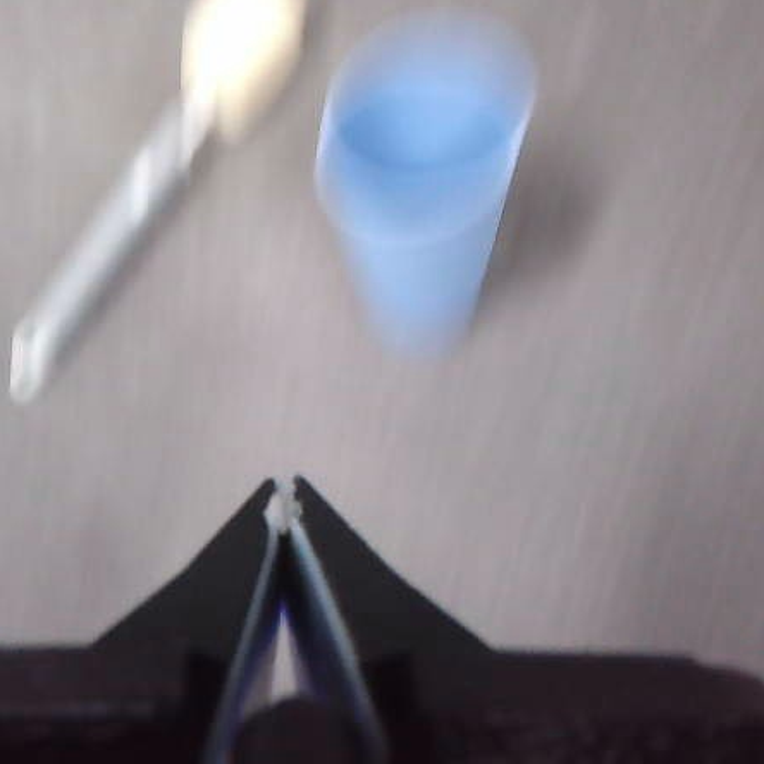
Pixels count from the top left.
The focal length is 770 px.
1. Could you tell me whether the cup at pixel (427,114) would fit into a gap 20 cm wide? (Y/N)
Y.
